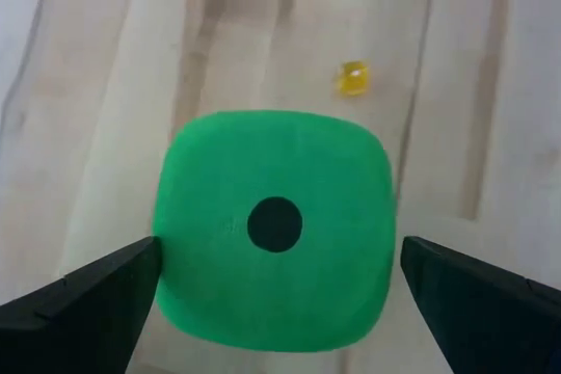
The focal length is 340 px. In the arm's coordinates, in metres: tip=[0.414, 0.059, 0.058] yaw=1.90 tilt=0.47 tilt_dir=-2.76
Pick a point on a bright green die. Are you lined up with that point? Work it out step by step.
Bright green die: at (271, 229)
Spot straight below the gripper: (284, 248)
Gap right in the picture ≈ -0.004 m
Gap up in the picture ≈ 0.007 m
Picture right, in the arm's axes = (cos(yaw), sin(yaw)) = (cos(1.90), sin(1.90)) = (-0.323, 0.946)
Picture up, in the arm's axes = (-sin(yaw), cos(yaw)) = (-0.946, -0.323)
Move = gap right * picture right + gap up * picture up = -0.004 * (-0.323, 0.946) + 0.007 * (-0.946, -0.323) = (-0.005, -0.006) m
New position = tip + move = (0.414, 0.059) + (-0.005, -0.006) = (0.409, 0.053) m
Distance to move = sqrt((-0.005)^2 + (-0.006)^2) = 0.008 m
Lined up (within 0.02 m)? 0.008 < 0.02, so yes
